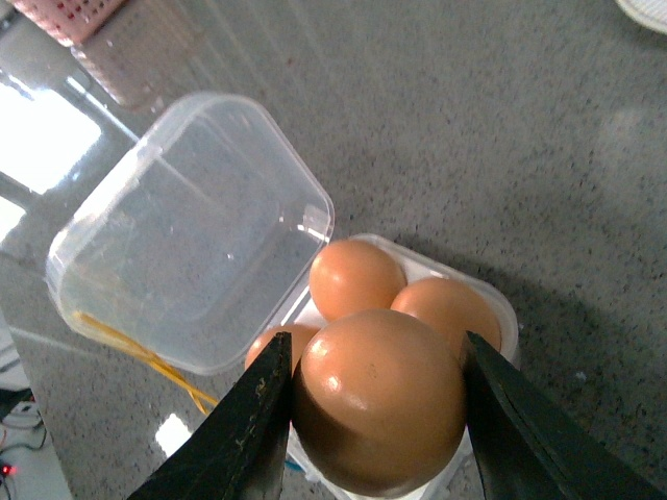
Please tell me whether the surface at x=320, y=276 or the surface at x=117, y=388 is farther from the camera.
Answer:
The surface at x=117, y=388.
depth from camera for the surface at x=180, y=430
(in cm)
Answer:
Approximately 25.5 cm.
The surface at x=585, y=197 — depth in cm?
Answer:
Approximately 20.8 cm.
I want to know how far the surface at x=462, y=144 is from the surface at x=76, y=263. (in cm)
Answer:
Approximately 22.5 cm.
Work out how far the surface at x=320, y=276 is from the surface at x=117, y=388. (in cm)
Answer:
Approximately 21.3 cm.
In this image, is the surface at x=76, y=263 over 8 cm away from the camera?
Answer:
Yes.
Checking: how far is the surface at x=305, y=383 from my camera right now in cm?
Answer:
Approximately 8.8 cm.
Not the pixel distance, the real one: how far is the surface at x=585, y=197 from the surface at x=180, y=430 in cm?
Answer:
Approximately 26.5 cm.
